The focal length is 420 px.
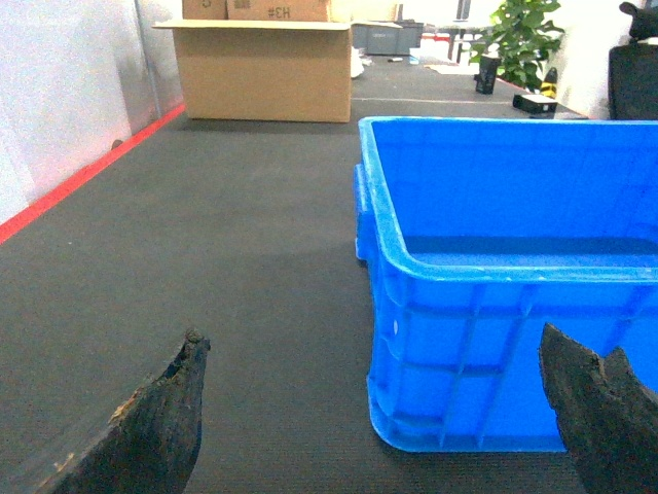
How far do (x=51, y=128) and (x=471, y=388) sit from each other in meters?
0.826

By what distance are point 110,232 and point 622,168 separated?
2.244 ft

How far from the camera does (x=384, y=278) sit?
25.8cm

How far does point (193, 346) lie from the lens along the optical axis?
9.4cm

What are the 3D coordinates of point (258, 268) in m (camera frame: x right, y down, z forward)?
(-0.098, 0.015, 0.516)

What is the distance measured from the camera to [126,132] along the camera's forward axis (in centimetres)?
98.0

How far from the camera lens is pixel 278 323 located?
1.401ft

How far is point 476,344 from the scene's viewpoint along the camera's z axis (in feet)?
0.826

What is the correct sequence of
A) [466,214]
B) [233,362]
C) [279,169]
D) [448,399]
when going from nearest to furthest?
[448,399], [233,362], [466,214], [279,169]

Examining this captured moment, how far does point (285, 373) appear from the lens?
14.63 inches

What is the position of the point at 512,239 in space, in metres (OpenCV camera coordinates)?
(0.234, -0.023, 0.560)

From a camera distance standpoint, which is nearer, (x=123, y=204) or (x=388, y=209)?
(x=388, y=209)

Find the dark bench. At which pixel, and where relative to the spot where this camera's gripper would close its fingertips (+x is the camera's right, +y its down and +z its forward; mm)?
(207, 258), offset (-176, -19, 432)

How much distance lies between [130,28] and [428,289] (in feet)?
3.576

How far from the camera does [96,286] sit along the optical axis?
479 mm

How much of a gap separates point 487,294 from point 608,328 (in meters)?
0.079

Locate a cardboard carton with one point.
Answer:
[262,67]

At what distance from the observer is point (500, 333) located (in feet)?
0.808

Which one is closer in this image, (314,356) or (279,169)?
(314,356)
